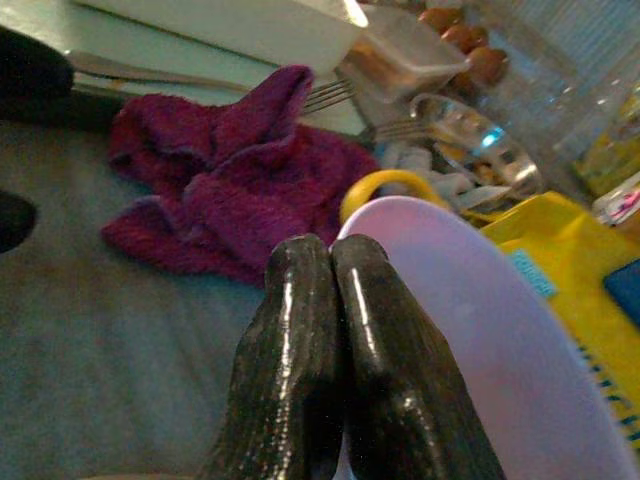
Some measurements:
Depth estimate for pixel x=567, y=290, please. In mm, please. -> Roughly 208 mm.
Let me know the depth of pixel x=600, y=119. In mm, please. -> Depth: 460 mm.
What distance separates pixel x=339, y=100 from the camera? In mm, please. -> I'd estimate 308 mm.
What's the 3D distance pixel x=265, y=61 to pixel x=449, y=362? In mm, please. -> About 285 mm apart.
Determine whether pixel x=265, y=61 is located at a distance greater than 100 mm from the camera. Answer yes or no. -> Yes
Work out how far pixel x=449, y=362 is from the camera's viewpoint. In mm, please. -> I'd say 62 mm.
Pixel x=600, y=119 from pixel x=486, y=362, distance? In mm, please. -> That's roughly 420 mm.
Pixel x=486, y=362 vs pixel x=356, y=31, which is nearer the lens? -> Pixel x=486, y=362 sits closer.
